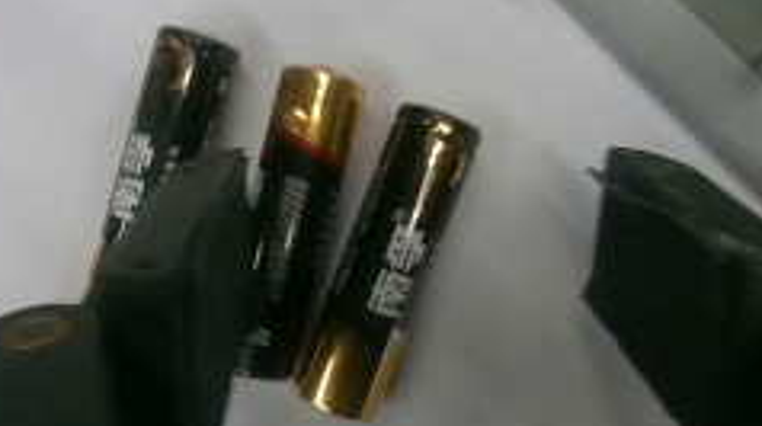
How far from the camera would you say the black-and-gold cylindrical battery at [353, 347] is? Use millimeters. 109 millimeters
